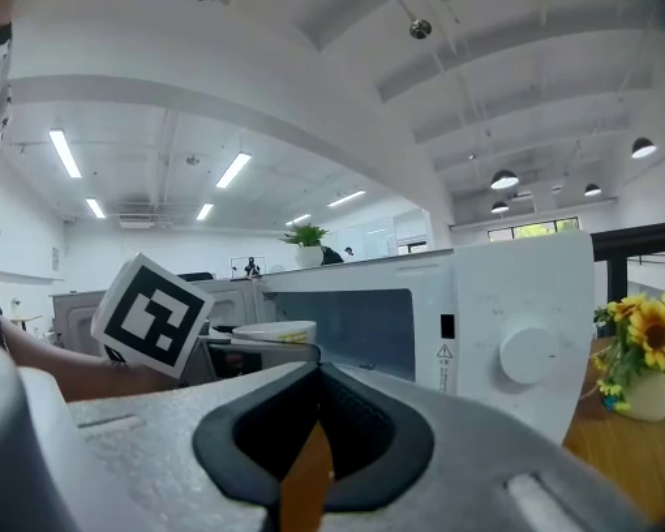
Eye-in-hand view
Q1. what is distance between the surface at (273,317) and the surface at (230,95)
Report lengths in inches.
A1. Approximately 57.9in.

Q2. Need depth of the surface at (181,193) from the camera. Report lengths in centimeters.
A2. Approximately 391.4cm.

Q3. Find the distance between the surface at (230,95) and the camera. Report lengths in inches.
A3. Approximately 38.1in.

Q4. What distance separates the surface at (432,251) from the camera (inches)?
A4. Approximately 6.5in.

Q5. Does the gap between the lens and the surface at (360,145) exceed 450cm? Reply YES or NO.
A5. NO.

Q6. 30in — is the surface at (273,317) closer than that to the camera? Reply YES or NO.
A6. YES.

